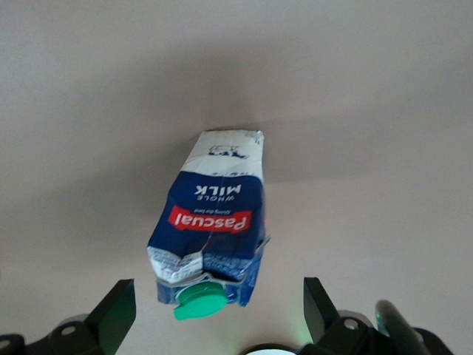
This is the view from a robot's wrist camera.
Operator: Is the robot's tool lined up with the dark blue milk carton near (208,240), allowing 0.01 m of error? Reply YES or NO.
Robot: NO.
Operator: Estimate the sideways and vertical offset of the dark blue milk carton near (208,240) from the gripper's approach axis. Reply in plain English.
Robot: It's 0.007 m to the left and 0.021 m up.
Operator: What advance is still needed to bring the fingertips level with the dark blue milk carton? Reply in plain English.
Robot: 0.011 m.
